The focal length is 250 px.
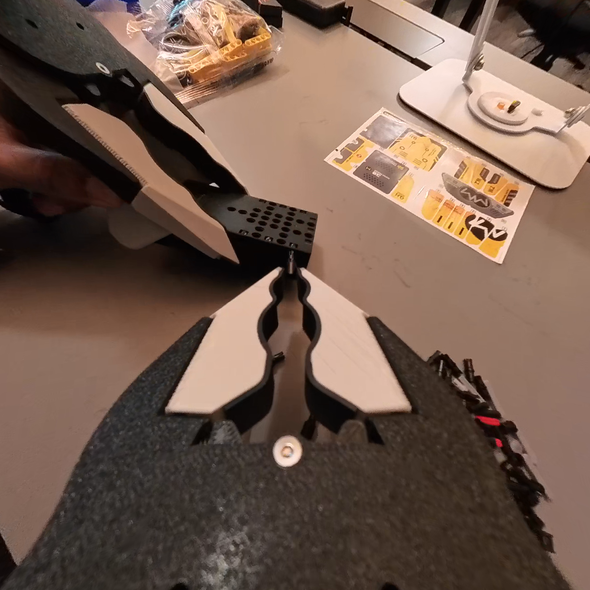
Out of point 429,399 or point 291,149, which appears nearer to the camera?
point 429,399

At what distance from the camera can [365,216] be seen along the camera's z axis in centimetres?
22.8

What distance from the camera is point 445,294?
0.20m

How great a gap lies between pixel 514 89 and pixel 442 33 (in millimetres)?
173

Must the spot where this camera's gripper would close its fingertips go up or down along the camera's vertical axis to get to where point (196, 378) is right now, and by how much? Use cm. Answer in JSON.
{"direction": "down", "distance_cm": 3.9}

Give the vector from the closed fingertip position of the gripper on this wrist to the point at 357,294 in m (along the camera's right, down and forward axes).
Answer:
(0.049, 0.014, 0.041)

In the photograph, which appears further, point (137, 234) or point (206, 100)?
point (206, 100)

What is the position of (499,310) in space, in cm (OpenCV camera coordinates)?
(16.5, 1.3, 20.0)

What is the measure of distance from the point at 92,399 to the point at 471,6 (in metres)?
2.19

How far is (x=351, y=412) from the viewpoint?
0.07 m

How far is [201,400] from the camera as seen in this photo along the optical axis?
6.6 centimetres

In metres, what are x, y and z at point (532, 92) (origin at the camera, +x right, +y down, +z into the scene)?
(0.339, -0.290, 0.354)

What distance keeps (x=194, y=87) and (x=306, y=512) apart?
360 mm

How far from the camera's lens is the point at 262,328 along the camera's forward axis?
0.09m

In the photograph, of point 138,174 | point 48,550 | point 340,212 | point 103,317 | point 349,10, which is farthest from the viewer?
point 349,10

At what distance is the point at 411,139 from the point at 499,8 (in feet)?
12.59

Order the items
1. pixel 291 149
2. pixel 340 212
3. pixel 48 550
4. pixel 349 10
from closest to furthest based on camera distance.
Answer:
pixel 48 550 → pixel 340 212 → pixel 291 149 → pixel 349 10

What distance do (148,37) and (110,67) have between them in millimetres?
231

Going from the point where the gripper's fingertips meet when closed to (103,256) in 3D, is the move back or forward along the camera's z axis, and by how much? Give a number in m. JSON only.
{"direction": "forward", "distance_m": 0.032}

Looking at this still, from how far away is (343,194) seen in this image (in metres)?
0.24

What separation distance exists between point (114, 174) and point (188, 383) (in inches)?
4.10

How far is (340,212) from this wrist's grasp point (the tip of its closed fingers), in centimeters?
10.5

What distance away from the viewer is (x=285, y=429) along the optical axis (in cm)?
15.0

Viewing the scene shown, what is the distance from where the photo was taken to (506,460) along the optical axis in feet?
0.50

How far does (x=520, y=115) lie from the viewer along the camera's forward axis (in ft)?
0.99

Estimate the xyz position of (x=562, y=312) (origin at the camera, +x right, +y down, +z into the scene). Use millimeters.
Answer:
(221, 15, 205)
